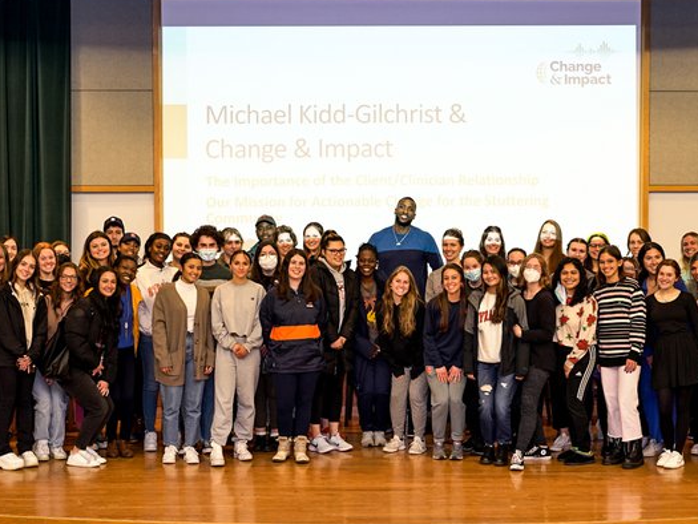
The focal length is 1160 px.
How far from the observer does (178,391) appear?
7.90 meters

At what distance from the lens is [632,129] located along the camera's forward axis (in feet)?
34.5

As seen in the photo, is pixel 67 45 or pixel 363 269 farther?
pixel 67 45

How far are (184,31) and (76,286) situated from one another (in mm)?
3584

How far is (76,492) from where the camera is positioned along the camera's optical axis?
7.00m

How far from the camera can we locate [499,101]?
1047cm

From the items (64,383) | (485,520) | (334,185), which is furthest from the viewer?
(334,185)

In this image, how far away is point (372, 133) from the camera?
1046 centimetres

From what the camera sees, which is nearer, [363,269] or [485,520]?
[485,520]

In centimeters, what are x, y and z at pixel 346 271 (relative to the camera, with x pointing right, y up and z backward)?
(-2, -7, -813)

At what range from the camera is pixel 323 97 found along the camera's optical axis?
10.5 metres

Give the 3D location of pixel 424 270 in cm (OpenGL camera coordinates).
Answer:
(57, -6, -862)

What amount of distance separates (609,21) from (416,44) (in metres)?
1.77

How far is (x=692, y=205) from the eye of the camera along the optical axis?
10534mm

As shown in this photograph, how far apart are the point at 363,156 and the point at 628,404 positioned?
3.89 m

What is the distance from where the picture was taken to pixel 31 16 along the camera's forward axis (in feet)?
34.3

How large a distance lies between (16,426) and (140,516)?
7.37 ft

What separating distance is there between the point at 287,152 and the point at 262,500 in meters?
4.41

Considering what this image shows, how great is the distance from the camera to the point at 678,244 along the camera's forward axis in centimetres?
1055

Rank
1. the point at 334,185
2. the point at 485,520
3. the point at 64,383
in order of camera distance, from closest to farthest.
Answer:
1. the point at 485,520
2. the point at 64,383
3. the point at 334,185

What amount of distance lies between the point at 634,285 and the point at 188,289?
297 cm

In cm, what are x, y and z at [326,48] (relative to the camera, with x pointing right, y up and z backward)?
(-20, 193, -1051)

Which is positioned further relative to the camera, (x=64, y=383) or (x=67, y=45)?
(x=67, y=45)
